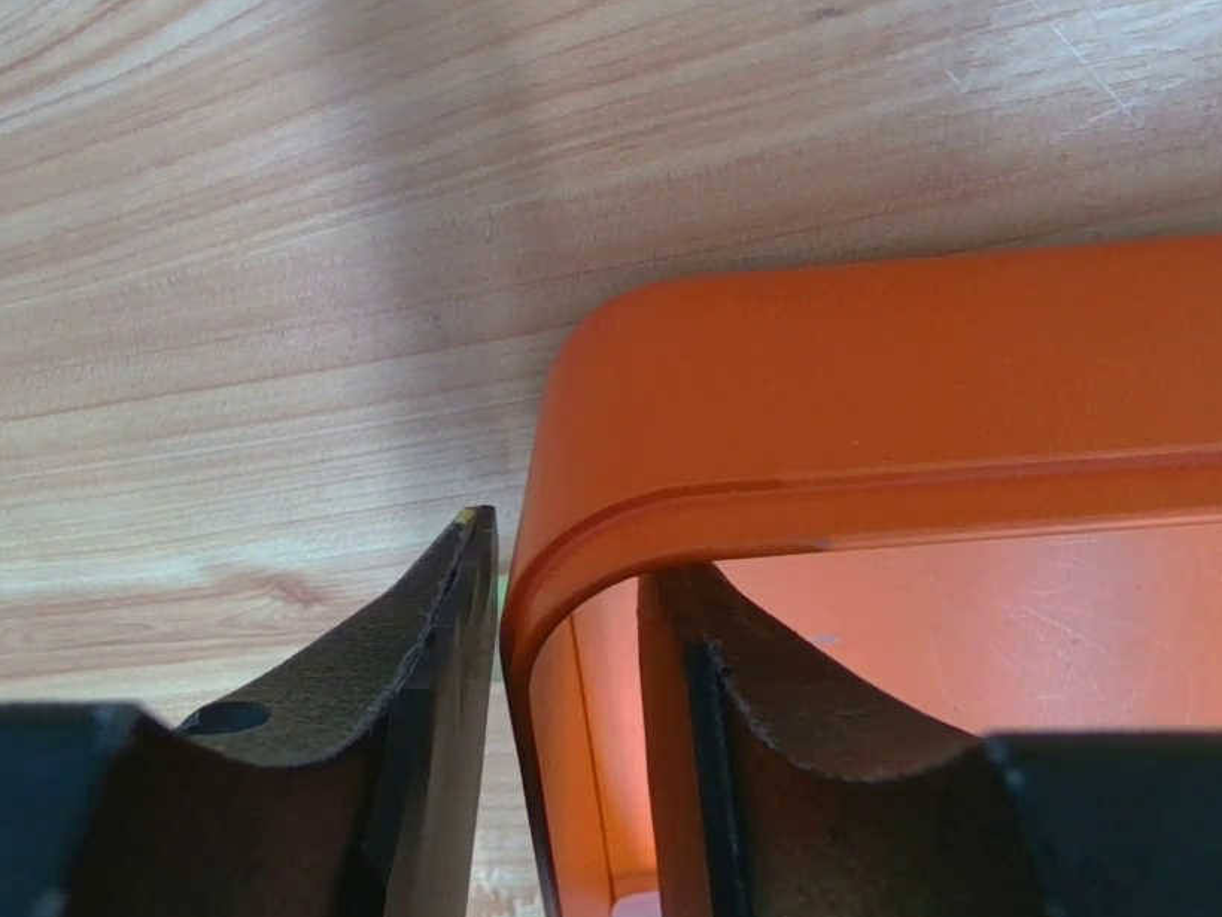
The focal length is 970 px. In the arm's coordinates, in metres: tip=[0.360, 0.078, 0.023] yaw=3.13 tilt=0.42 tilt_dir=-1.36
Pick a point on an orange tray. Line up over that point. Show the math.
Orange tray: pixel (1100, 479)
Where the gripper would land: (578, 489)
Error right in the picture ≈ 0.058 m
Error up in the picture ≈ 0.035 m
Picture right, in the arm's axes = (cos(yaw), sin(yaw)) = (cos(3.13), sin(3.13)) = (-1.000, 0.012)
Picture up, in the arm's axes = (-sin(yaw), cos(yaw)) = (-0.012, -1.000)
Move = error right × picture right + error up × picture up = 0.058 × (-1.000, 0.012) + 0.035 × (-0.012, -1.000) = (-0.058, -0.034) m
Goal = tip + move = (0.360, 0.078) + (-0.058, -0.034) = (0.302, 0.044) m
Length of the move = √((-0.058)² + (-0.034)²) = 0.067 m
Lined up already (within 0.02 m)? 0.067 ≥ 0.02, so no
